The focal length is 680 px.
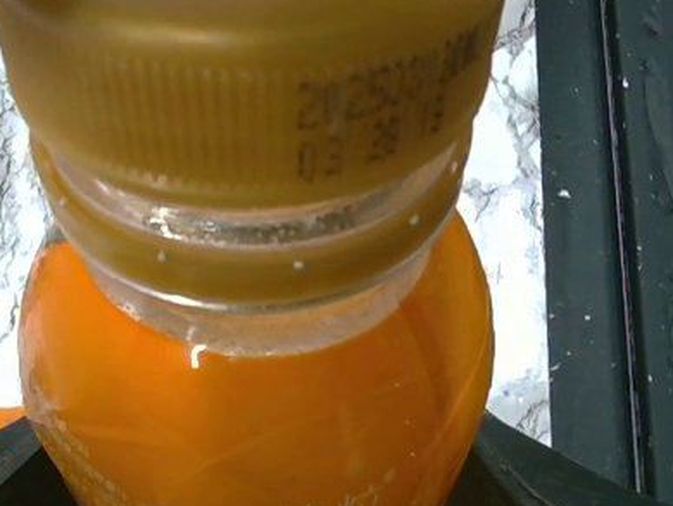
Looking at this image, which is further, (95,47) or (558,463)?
(558,463)

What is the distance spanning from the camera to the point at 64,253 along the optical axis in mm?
72

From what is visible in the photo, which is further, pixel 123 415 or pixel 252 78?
pixel 123 415

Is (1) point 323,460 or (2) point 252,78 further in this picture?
(1) point 323,460

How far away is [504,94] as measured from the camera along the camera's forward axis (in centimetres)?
32.5

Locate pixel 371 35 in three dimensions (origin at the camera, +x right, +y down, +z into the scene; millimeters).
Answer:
(2, -13, 43)

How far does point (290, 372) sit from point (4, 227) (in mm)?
291

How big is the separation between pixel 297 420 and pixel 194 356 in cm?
1.2

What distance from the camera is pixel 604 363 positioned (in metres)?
0.29

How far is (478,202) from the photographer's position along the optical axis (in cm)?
30.7

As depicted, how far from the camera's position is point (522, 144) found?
31.6 centimetres

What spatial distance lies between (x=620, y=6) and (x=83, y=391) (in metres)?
0.35

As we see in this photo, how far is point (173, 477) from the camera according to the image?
0.07 m

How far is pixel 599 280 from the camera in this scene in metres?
0.30

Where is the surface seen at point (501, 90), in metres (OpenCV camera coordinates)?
(0.077, -0.075, 0.326)

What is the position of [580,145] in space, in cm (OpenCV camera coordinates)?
(11.2, -4.9, 32.2)

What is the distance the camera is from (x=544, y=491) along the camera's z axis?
0.08m

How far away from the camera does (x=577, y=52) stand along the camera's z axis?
0.34 m

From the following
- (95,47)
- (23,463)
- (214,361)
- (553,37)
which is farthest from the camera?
(553,37)

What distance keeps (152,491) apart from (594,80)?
1.045 ft

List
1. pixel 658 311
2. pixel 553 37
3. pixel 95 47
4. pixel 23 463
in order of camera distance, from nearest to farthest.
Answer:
1. pixel 95 47
2. pixel 23 463
3. pixel 658 311
4. pixel 553 37

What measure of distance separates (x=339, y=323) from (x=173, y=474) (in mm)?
24

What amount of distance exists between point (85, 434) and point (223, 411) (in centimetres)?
1.8
